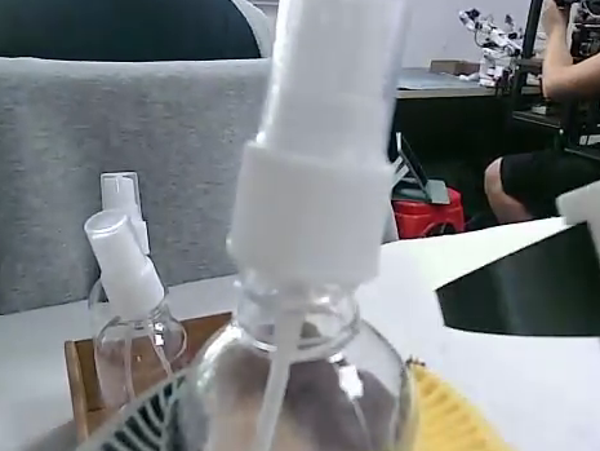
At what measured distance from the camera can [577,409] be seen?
389 millimetres

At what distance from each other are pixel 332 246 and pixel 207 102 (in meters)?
0.459

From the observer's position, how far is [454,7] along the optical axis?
8.215 feet

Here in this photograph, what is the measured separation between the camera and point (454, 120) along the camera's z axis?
176.9 centimetres

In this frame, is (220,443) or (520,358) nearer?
(220,443)

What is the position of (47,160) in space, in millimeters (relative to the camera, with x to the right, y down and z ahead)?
(-205, -52, 470)

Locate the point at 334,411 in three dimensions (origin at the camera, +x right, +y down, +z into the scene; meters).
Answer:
(0.005, 0.029, 0.089)

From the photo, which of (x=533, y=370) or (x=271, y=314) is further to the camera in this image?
(x=533, y=370)

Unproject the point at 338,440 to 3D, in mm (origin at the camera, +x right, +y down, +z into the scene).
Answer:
(6, 33, 89)

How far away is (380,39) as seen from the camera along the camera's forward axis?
0.255ft

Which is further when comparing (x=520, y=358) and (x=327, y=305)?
(x=520, y=358)

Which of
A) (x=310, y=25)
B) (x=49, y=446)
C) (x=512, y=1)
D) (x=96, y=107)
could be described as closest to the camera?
(x=310, y=25)

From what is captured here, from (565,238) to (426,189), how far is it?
4.442ft

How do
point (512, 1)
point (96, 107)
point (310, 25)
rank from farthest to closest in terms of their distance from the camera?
point (512, 1), point (96, 107), point (310, 25)

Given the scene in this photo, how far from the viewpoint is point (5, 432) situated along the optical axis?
0.359 m

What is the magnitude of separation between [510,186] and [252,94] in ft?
3.335

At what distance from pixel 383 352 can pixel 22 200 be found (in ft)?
1.481

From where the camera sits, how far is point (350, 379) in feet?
0.298

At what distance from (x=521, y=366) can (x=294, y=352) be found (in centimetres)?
39.0

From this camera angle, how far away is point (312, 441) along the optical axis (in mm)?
88

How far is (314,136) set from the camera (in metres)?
0.079

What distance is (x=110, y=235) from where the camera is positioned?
0.255 metres

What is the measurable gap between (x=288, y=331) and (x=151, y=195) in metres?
0.460
